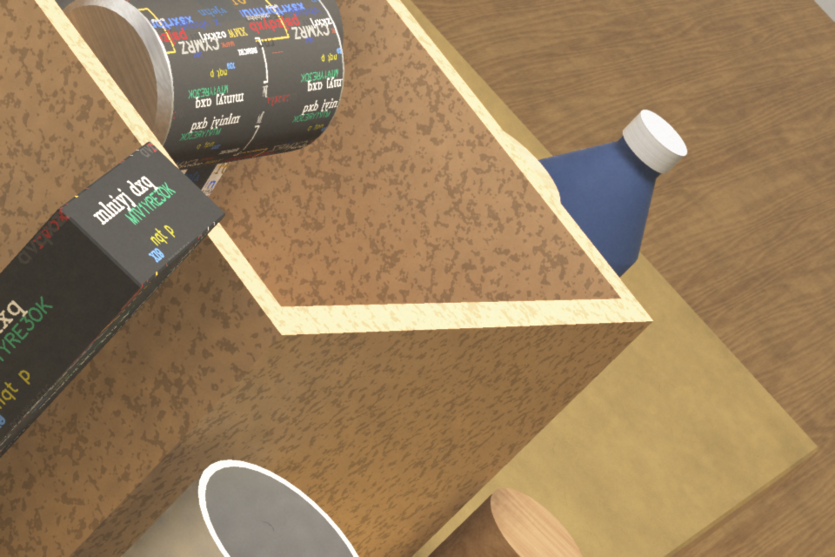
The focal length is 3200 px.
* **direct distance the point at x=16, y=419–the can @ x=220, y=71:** 0.21 m
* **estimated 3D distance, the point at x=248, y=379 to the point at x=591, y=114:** 3.46 m
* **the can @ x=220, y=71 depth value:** 1.26 m
